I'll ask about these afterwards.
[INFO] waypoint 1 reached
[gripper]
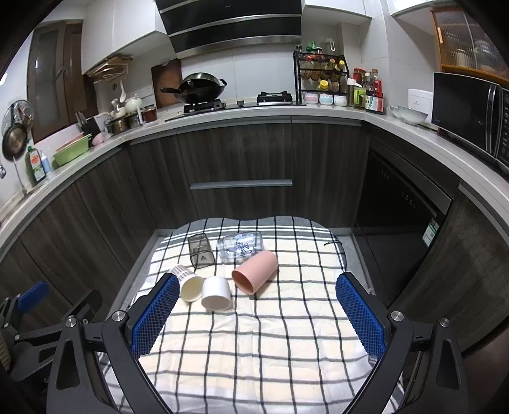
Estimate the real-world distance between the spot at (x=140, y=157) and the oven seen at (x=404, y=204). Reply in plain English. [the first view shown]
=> The spot at (x=140, y=157) and the oven seen at (x=404, y=204) are 135.8 cm apart.
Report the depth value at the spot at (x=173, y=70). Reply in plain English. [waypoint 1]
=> The spot at (x=173, y=70) lies at roughly 109.0 cm from the camera.
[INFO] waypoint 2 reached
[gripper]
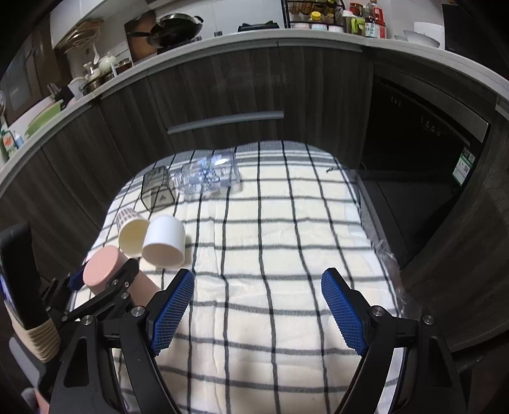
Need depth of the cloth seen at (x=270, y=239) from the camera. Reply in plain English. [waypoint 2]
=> The cloth seen at (x=270, y=239) has a depth from the camera of 30.5 cm.
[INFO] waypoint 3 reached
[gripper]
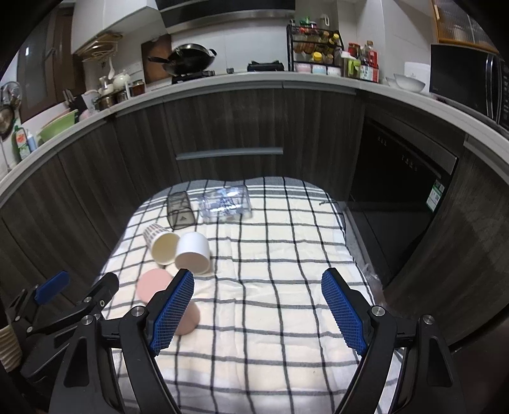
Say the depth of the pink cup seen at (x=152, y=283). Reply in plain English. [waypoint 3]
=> Along the camera's viewing axis, the pink cup seen at (x=152, y=283) is 22.9 cm out.
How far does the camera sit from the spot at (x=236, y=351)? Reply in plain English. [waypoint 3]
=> In camera coordinates, the spot at (x=236, y=351) has a depth of 25.0 cm.
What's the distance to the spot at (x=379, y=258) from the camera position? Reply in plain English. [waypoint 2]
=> The camera is separated from the spot at (x=379, y=258) by 25.3 cm.
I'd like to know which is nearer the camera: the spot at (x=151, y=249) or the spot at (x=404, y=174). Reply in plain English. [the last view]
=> From the camera's viewpoint, the closer of the spot at (x=151, y=249) and the spot at (x=404, y=174) is the spot at (x=151, y=249).
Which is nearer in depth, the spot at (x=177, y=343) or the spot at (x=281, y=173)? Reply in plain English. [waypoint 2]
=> Between the spot at (x=177, y=343) and the spot at (x=281, y=173), the lens is nearest to the spot at (x=177, y=343).
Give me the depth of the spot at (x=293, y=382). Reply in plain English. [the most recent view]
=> The distance between the camera and the spot at (x=293, y=382) comes out to 20.6 cm.
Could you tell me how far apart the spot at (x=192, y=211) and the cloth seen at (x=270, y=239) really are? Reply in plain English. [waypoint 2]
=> The cloth seen at (x=270, y=239) lies at a distance from the spot at (x=192, y=211) of about 16.5 cm.
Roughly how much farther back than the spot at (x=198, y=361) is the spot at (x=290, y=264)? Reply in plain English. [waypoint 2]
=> The spot at (x=290, y=264) is more remote from the camera than the spot at (x=198, y=361) by 8.1 cm.
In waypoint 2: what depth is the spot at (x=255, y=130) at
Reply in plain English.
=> The distance from the camera to the spot at (x=255, y=130) is 86.9 cm.
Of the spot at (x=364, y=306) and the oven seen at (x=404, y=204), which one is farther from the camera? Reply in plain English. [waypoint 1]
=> For the oven seen at (x=404, y=204) versus the spot at (x=364, y=306), the deeper object is the oven seen at (x=404, y=204).
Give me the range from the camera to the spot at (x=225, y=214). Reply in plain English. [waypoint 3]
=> Measured from the camera, the spot at (x=225, y=214) is 46.5 cm away.
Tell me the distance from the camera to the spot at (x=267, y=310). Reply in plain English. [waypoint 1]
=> Judging by eye, the spot at (x=267, y=310) is 41.9 cm from the camera.
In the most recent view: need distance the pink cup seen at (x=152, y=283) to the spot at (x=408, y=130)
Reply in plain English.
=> The distance from the pink cup seen at (x=152, y=283) to the spot at (x=408, y=130) is 77.3 cm.
